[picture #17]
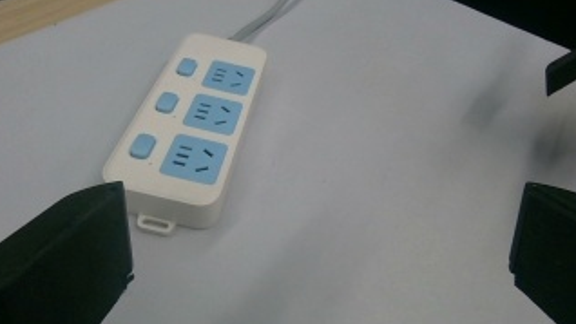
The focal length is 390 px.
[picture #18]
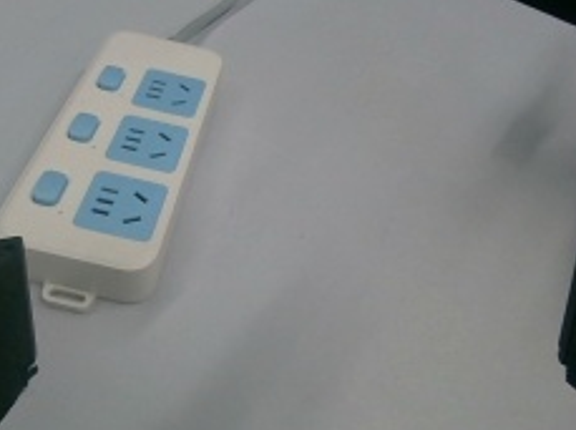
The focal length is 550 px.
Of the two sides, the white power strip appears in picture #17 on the left.
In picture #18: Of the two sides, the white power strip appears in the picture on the left.
